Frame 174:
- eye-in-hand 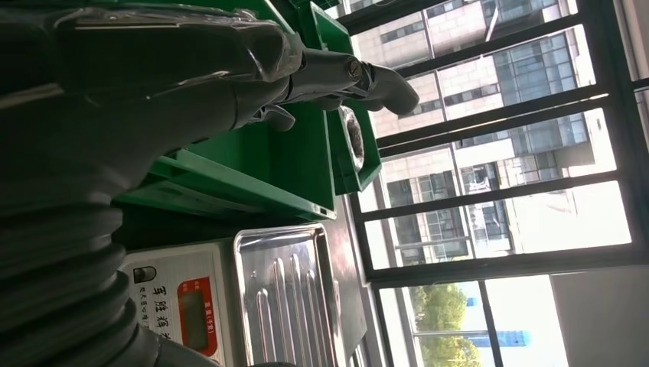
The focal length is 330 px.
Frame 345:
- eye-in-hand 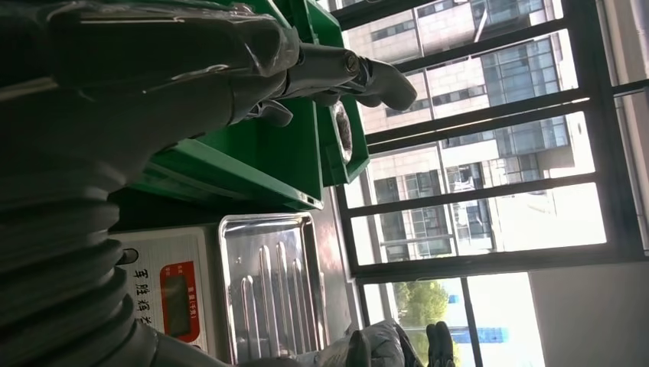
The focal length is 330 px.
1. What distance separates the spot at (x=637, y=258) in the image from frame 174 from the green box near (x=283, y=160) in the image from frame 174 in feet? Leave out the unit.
6.8
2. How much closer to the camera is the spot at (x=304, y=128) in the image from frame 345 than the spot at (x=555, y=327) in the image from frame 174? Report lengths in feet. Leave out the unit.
4.6
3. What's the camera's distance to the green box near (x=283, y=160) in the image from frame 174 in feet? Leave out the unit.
1.8
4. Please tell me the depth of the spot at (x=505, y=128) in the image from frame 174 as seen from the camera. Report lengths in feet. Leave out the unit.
6.6
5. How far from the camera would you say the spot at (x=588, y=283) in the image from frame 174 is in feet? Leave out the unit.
6.0
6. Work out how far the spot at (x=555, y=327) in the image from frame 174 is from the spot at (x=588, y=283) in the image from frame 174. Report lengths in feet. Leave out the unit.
1.1
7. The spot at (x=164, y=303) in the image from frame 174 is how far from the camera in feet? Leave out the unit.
0.9
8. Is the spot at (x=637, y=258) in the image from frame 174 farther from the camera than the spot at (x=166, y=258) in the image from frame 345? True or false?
true
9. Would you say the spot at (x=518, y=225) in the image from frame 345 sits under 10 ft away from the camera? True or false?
true
